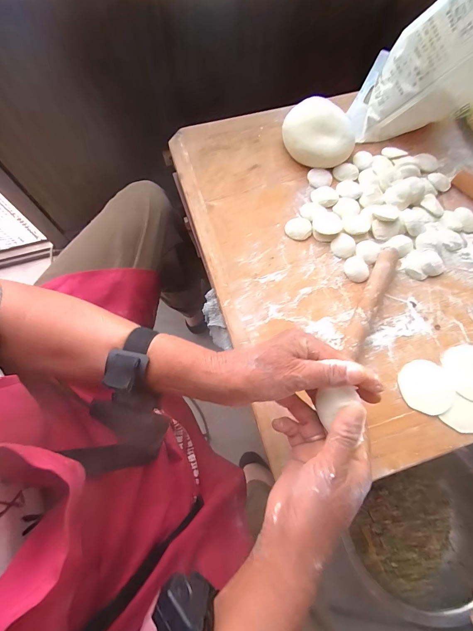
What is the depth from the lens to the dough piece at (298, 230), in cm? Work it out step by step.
Edge pixels: (284, 229), (312, 229)
Physical size parallel to the image plane ≈ 4.3 cm
Size in the image = 312 − 284 = 28 px
Focal length ≈ 300 px
Distance = focal length × physical size ÷ size in the image = 300 × 4.3 ÷ 28 = 46.1 cm
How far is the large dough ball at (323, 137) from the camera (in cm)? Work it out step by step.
Edge pixels: (281, 133), (354, 133)
Physical size parallel to the image plane ≈ 12.2 cm
Size in the image = 354 − 281 = 73 px
Distance = focal length × physical size ÷ size in the image = 300 × 12.2 ÷ 73 = 50.1 cm
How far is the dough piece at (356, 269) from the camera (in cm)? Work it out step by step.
Edge pixels: (356, 255), (356, 283)
Physical size parallel to the image plane ≈ 4.1 cm
Size in the image = 283 − 255 = 28 px
Distance = focal length × physical size ÷ size in the image = 300 × 4.1 ÷ 28 = 43.9 cm
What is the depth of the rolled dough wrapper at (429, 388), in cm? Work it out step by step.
Edge pixels: (399, 389), (453, 389)
Physical size parallel to the image plane ≈ 7.1 cm
Size in the image = 453 − 399 = 54 px
Distance = focal length × physical size ÷ size in the image = 300 × 7.1 ÷ 54 = 39.4 cm
